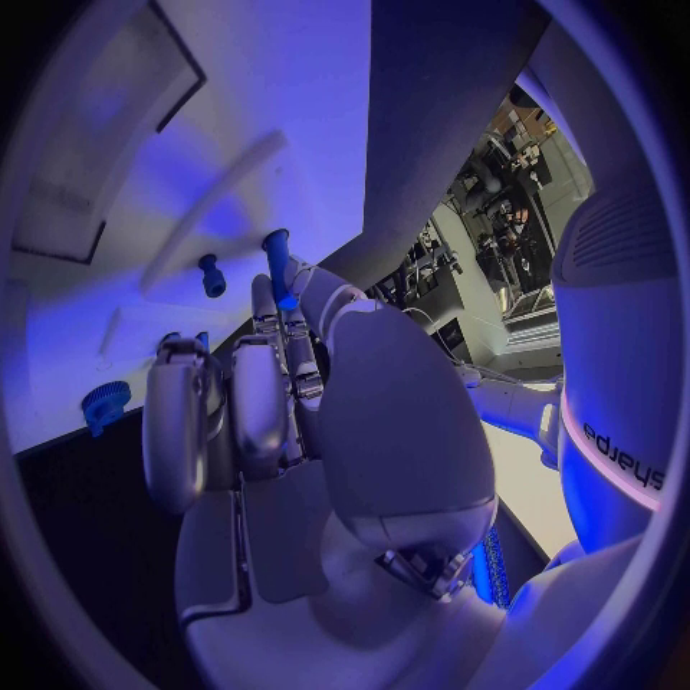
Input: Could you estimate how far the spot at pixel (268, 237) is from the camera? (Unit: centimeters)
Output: 12.1 cm.
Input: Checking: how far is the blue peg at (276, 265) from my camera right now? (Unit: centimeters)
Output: 12.2 cm.
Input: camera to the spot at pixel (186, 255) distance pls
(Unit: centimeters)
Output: 8.4 cm.
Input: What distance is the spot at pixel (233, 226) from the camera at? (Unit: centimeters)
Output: 9.3 cm.
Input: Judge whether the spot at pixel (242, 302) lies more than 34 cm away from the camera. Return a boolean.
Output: False
